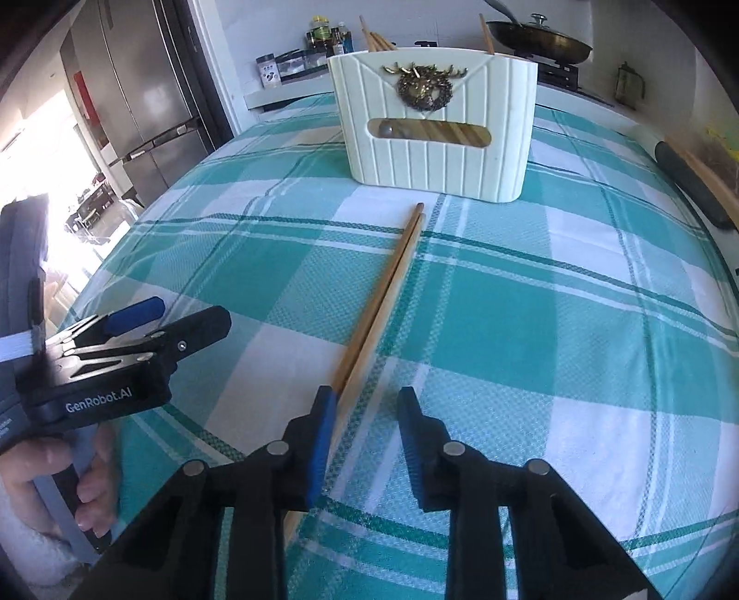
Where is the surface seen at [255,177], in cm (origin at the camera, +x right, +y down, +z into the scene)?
(-13.5, -17.3, 29.8)

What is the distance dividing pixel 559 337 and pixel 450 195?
0.485 ft

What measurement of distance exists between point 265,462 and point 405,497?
0.067m

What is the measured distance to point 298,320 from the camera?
0.167 m

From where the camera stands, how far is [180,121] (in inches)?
25.10

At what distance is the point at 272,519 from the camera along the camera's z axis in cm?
5.1

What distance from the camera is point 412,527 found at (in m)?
0.095

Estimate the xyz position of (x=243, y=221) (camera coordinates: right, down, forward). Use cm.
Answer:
(-11.6, -9.3, 24.1)

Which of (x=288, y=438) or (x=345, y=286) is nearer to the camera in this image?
(x=288, y=438)

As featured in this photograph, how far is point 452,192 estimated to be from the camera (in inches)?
8.41

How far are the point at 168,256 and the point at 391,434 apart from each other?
0.269m

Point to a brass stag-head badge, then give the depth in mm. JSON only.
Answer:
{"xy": [422, 88], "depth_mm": 144}

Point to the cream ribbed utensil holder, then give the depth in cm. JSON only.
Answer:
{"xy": [439, 124], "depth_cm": 16.7}

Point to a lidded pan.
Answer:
[540, 40]

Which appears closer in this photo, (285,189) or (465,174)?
(465,174)

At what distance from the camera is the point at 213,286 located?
0.646 feet

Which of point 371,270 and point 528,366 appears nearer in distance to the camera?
point 528,366

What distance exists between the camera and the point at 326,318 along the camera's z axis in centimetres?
16.4

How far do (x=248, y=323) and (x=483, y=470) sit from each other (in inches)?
6.13

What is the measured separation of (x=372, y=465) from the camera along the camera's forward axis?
0.372ft
